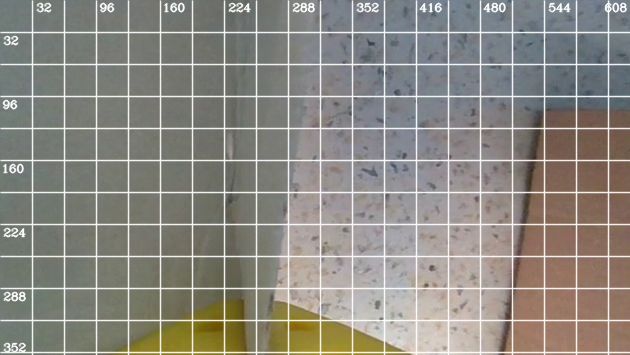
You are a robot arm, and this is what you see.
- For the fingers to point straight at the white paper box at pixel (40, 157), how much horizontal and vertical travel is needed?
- 44 mm to the left, 28 mm up.
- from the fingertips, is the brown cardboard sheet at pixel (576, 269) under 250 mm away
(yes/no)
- Yes.
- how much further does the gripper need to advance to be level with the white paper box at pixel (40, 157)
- About 18 mm.
